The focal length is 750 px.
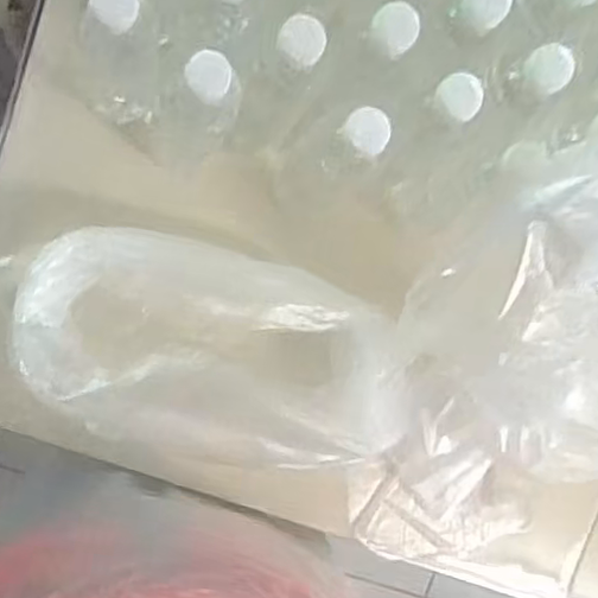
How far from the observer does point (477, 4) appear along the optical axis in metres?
0.53

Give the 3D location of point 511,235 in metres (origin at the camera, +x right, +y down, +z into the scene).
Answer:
(0.133, -0.035, 0.532)

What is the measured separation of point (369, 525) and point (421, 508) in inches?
1.96

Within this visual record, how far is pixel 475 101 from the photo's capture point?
1.697ft

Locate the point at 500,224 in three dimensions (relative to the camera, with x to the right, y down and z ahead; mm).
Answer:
(126, -42, 534)

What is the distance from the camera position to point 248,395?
22.68 inches

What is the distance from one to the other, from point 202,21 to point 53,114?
13.6 cm

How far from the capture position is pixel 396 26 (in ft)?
1.69

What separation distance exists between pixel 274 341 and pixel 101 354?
148 mm

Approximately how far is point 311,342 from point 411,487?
6.25 inches

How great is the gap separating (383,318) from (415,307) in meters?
0.05

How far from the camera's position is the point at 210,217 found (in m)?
0.67

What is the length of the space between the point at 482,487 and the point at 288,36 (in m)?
0.42

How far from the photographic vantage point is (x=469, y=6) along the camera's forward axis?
0.53 meters

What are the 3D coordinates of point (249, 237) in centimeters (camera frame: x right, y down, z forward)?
(-4.5, -4.8, 66.9)

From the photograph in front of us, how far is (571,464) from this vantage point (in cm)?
61.1

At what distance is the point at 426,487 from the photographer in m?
0.67

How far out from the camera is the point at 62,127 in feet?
2.04
